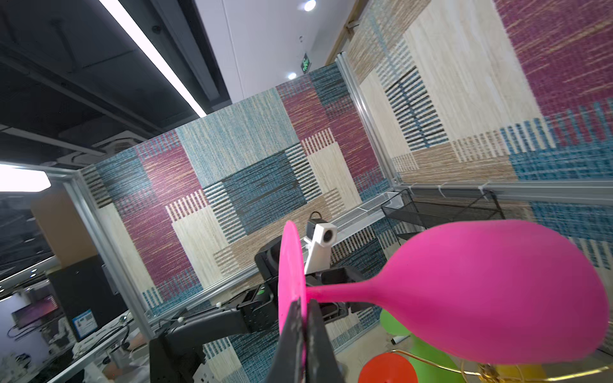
Need depth of the spot at pixel <96, 65> from the camera. Answer: ~259.7 cm
how much behind the spot at pixel <379, 15> is the spot at pixel <247, 284> Answer: ~18.4 cm
Estimate, in the real 3D scene, the distance from the spot at pixel <315, 113> to the spot at pixel <379, 15>. Answer: ~34.7 cm
Estimate how far the spot at pixel <114, 351> lies from the spot at pixel <192, 210> in the physical scene. Answer: ~58.7 cm
